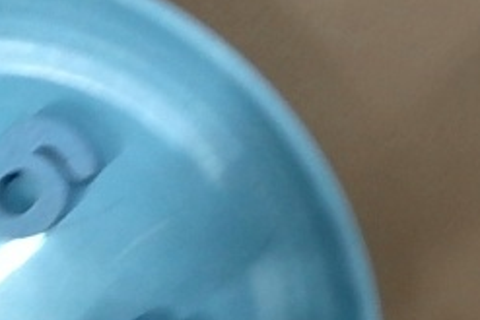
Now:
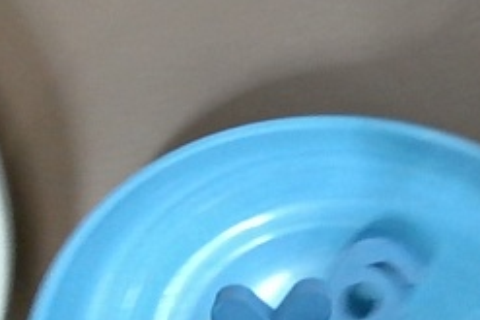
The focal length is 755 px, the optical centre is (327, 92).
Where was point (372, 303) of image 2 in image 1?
[33, 200]
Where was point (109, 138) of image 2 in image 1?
out of view
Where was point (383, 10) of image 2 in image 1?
out of view
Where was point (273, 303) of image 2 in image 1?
out of view
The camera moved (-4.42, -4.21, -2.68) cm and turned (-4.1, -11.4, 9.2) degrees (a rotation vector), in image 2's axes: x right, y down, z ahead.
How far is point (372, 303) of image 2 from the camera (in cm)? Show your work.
In image 1: (33, 200)
Lens distortion: small
With the camera's turn undone = (33, 200) rotated by (4.1, 11.4, -9.2) degrees = (212, 172)
Parallax in x = 212 - 372 = -160 px
Pixels from centre = 212 - 327 = -115 px
Depth = (focal length * move right - pixels from centre * move ahead) / parallax = (755 * (-4.42) - (-115) * (-2.68)) / (-160) = (-3337.1 - 308.2) / (-160) = -3645.3 / (-160) = 22.8 cm
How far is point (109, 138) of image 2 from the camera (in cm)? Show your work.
In image 1: out of view, so can't triangulate
Depth by eye ≈ 23.9 cm
